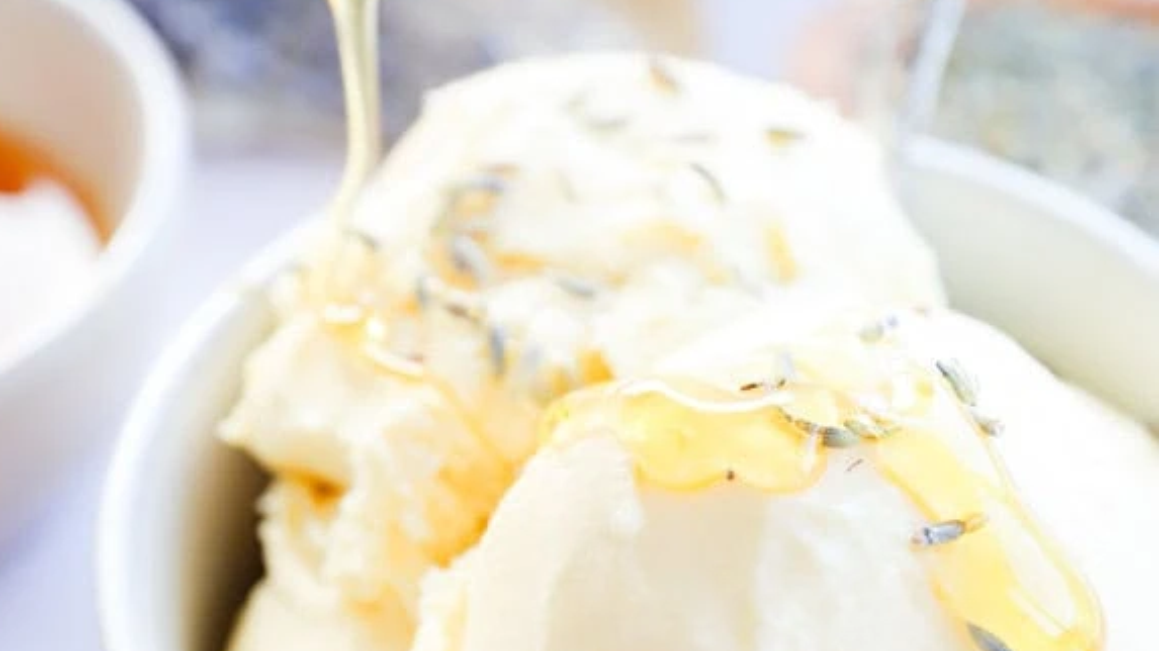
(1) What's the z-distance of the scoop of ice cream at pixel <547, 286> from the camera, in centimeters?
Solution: Looks like 30.2 cm.
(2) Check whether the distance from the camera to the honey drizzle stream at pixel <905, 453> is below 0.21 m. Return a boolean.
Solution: false
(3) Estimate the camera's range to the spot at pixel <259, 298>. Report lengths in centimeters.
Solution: Somewhere near 31.8 cm.
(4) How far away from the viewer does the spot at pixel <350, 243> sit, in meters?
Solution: 0.312 m.
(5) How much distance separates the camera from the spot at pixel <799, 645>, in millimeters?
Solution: 261 mm or so.
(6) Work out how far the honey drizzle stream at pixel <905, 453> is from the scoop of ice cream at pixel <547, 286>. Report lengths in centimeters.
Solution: It's about 5.0 cm.
